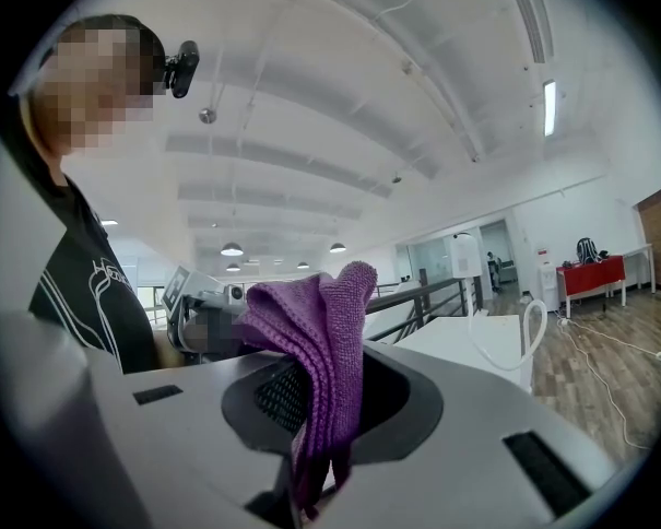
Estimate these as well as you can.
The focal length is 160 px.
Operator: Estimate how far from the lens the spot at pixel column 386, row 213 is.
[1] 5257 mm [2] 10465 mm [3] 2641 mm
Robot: [1] 5257 mm
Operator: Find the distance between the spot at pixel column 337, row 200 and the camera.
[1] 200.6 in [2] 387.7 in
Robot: [1] 200.6 in
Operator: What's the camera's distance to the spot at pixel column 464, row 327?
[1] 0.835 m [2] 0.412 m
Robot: [1] 0.835 m
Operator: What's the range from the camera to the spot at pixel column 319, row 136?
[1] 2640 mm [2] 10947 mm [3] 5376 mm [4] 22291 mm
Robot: [1] 2640 mm
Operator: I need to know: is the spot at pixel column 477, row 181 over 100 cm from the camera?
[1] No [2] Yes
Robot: [2] Yes
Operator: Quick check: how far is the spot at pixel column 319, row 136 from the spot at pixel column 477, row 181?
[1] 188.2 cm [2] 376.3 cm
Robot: [2] 376.3 cm
